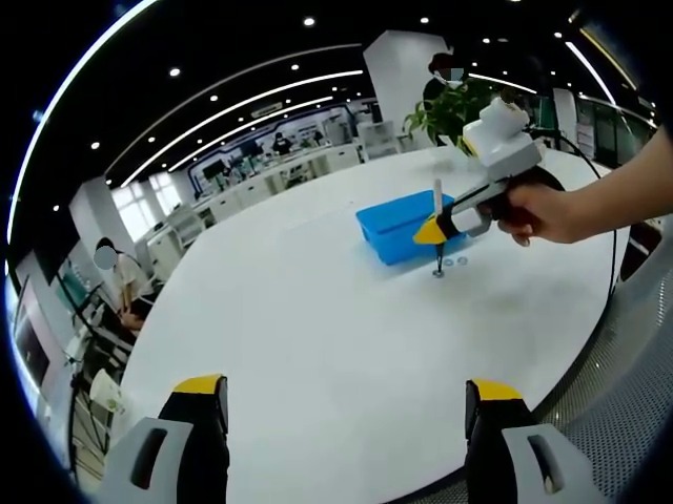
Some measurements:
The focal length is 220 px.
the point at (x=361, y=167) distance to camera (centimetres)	100.7
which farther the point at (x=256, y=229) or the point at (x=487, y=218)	point at (x=256, y=229)
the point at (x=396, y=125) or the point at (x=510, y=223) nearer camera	point at (x=510, y=223)
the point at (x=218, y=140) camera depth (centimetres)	406.4
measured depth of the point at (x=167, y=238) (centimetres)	219.0
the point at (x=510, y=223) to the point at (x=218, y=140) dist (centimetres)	612.1
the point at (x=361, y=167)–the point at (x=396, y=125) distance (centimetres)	269.4
